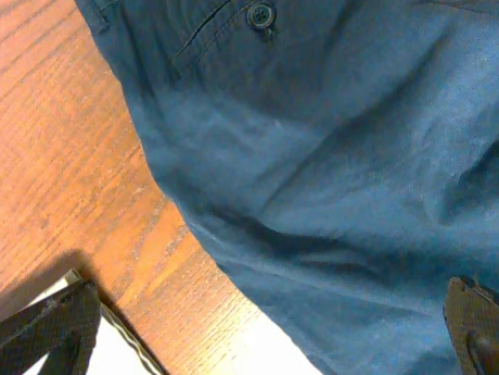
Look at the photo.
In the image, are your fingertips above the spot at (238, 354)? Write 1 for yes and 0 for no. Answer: 1.
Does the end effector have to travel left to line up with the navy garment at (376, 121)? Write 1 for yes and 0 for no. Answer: 0
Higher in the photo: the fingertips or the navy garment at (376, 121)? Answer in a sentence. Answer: The navy garment at (376, 121) is higher in the photo.
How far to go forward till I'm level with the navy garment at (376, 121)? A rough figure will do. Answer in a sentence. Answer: The approach-axis offset between the TCP and the navy garment at (376, 121) is 4 in.
